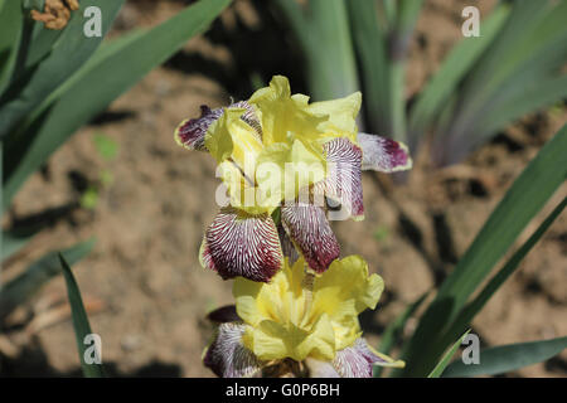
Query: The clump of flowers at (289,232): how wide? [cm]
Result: about 12.2 cm
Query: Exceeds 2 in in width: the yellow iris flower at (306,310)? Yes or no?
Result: yes
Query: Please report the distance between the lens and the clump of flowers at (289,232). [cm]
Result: about 47.3 cm
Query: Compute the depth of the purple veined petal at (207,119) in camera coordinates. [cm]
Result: about 51.2 cm
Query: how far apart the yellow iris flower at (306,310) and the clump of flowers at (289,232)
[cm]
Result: about 7.1 cm
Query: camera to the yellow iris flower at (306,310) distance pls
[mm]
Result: about 524 mm
